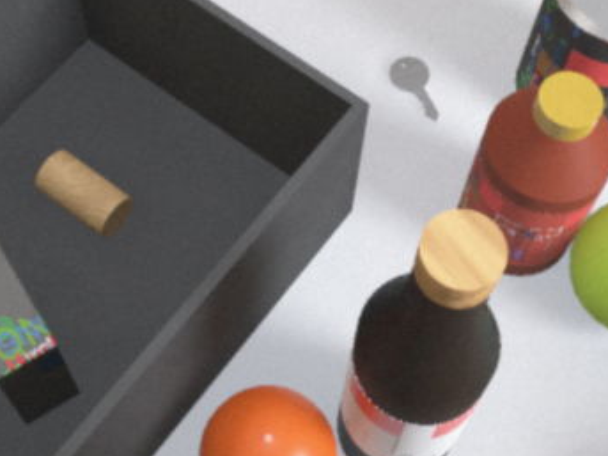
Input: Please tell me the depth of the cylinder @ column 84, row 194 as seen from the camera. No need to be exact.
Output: Somewhere near 62 centimetres.
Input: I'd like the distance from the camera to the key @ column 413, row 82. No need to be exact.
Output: 68 centimetres.
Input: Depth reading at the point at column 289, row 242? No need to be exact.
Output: It's roughly 57 centimetres from the lens.
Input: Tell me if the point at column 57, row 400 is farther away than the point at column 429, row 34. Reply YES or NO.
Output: NO
